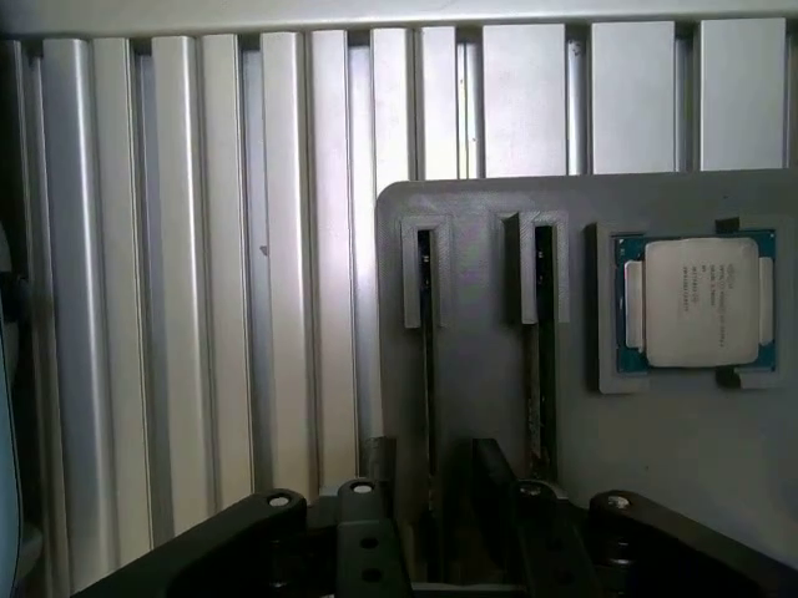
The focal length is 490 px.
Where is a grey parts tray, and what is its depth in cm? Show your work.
Position in the image: (702, 441)
Edge pixels: (587, 177), (587, 500)
Size in pixels = 500 - 177 = 323 px
True size ≈ 11.6 cm
Distance = focal length · true size / size in pixels = 490 · 11.6 / 323 = 17.6 cm
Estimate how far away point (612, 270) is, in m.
0.162
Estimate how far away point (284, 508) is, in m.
0.097
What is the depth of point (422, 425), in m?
0.176
